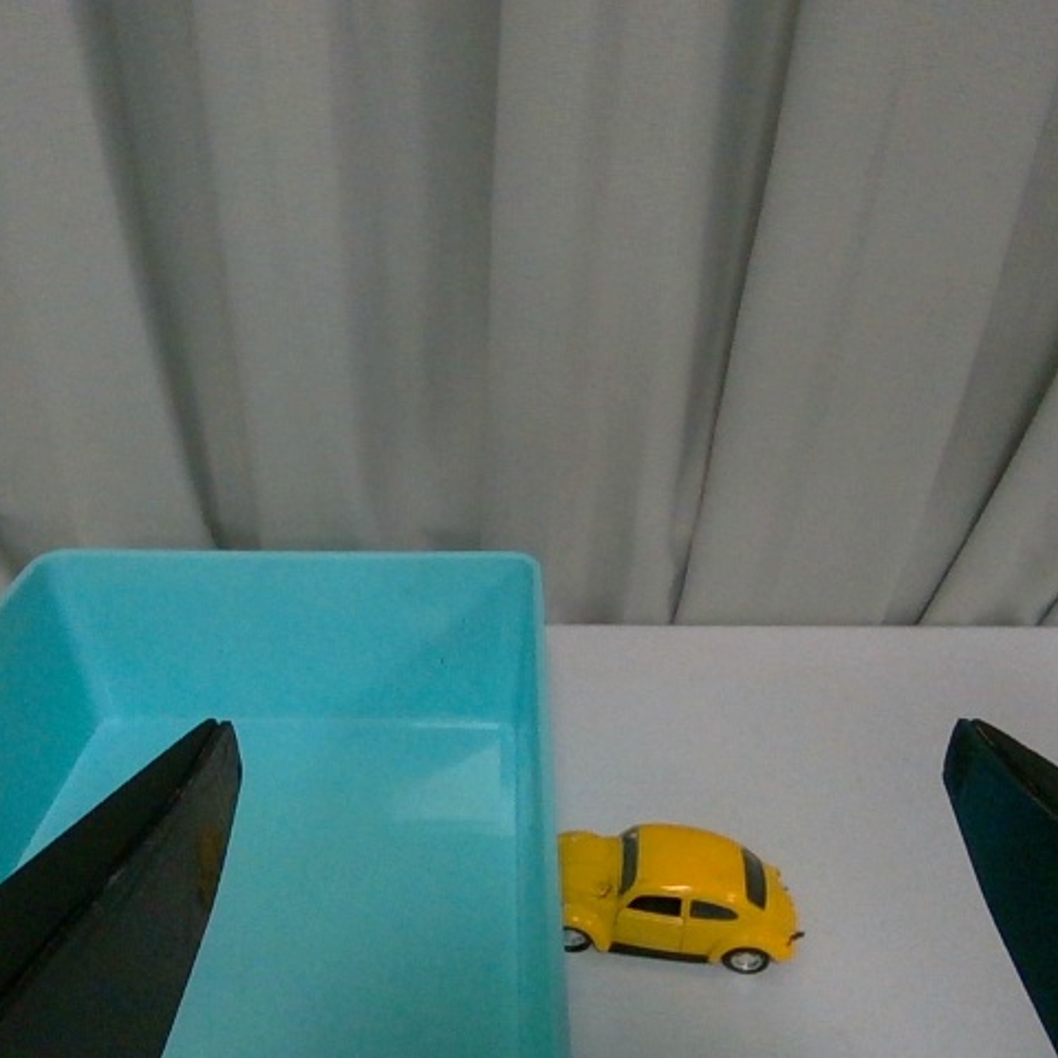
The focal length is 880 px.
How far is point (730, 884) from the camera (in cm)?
34.2
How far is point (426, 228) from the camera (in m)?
0.424
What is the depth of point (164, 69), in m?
0.387
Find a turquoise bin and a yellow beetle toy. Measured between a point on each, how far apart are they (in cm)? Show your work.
Turquoise bin: at (534, 664), depth ≈ 36.7 cm
Yellow beetle toy: at (677, 893), depth ≈ 33.9 cm
Gap across the image ≈ 10.1 cm
Depth gap = 36.7 - 33.9 = 2.8 cm
Total distance = √(gap across the image² + depth gap²) = √(10.1² + 2.8²) = 10.5 cm
